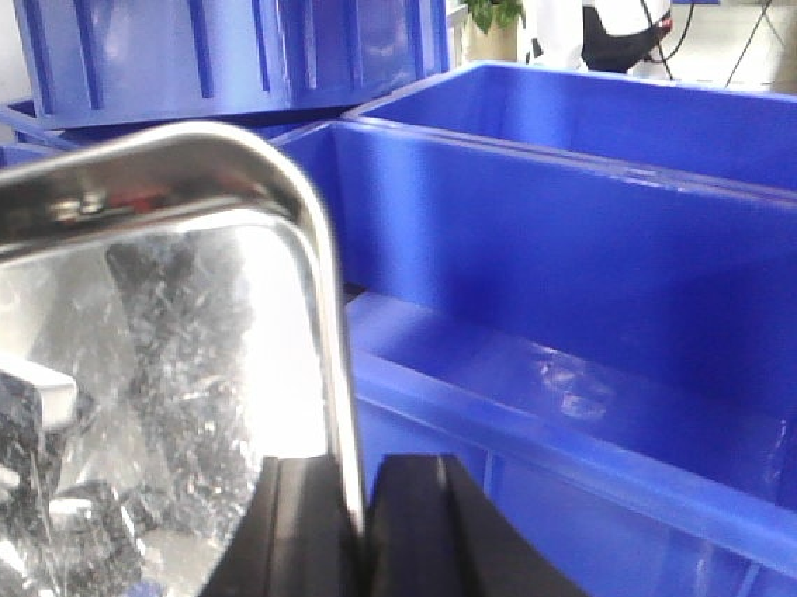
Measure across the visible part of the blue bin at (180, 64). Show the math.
Physical span ≈ 47.0 cm
Endpoints: (27, 64), (447, 64)
Apparent span = 447 − 27 = 420 px
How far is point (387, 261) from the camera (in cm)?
68.1
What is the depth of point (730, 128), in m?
0.702
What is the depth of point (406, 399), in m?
0.333
